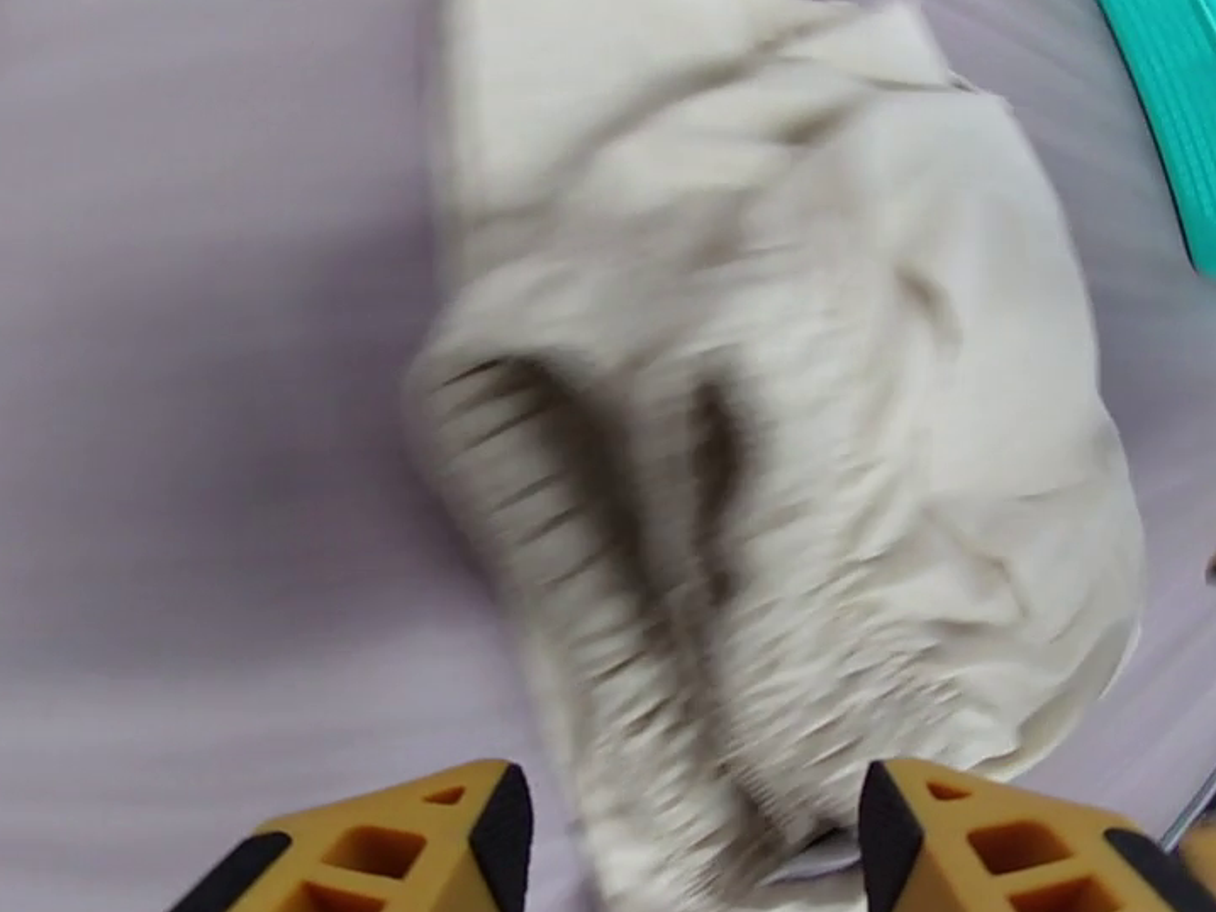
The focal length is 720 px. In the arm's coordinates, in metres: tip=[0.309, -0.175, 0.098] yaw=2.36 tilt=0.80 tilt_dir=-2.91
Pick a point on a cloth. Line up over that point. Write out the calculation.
Cloth: at (760, 422)
Spot straight below the gripper: (508, 711)
Error right in the picture ≈ 0.029 m
Error up in the picture ≈ 0.062 m
Picture right, in the arm's axes = (cos(yaw), sin(yaw)) = (cos(2.36), sin(2.36)) = (-0.710, 0.704)
Picture up, in the arm's axes = (-sin(yaw), cos(yaw)) = (-0.704, -0.710)
Move = error right * picture right + error up * picture up = 0.029 * (-0.710, 0.704) + 0.062 * (-0.704, -0.710) = (-0.064, -0.024) m
New position = tip + move = (0.309, -0.175) + (-0.064, -0.024) = (0.245, -0.199) m
Length of the move = sqrt((-0.064)^2 + (-0.024)^2) = 0.068 m
Lined up to begin with (within 0.02 m)? 0.068 >= 0.02, so no
